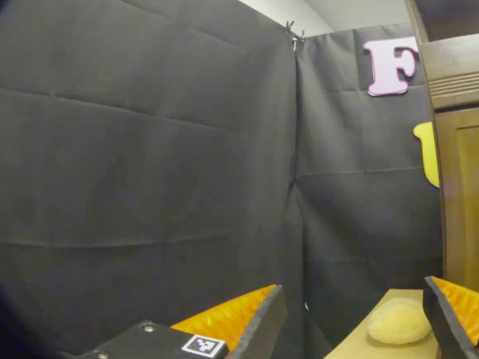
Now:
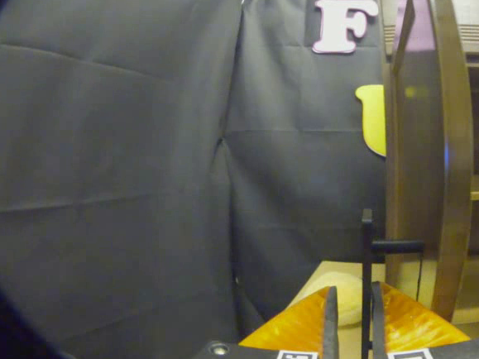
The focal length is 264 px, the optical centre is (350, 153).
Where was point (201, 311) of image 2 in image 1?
hidden
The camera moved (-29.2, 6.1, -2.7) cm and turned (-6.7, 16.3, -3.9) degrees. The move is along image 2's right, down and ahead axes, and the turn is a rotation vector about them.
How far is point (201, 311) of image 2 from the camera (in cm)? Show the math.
Same point in image 1: hidden, so can't triangulate
Depth by eye ≈ 66.6 cm
